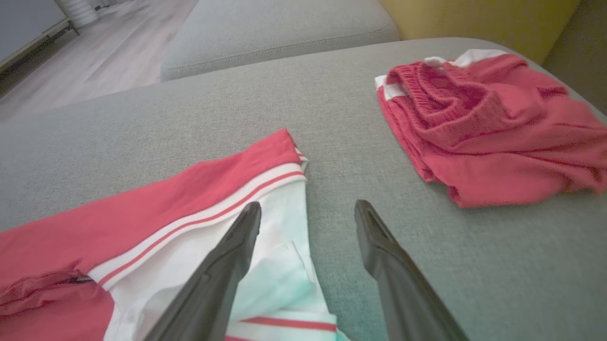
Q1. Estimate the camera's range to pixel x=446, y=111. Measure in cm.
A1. 17.6

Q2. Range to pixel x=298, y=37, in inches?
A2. 18.6

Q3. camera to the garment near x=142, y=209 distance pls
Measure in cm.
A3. 17.8

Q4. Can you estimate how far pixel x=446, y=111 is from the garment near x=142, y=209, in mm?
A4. 245

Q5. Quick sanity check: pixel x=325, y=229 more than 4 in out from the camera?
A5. yes

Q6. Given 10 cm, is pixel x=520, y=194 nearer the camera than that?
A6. no

